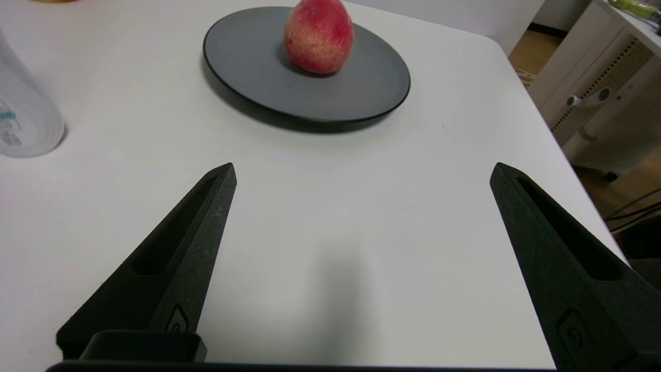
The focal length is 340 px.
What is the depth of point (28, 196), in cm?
22.3
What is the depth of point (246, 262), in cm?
22.9
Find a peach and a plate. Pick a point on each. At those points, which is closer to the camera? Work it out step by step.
Peach: pixel (320, 26), depth ≈ 32.8 cm
Plate: pixel (354, 94), depth ≈ 36.2 cm
Comparison: 32.8 < 36.2
Closer: peach
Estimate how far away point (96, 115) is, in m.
0.28
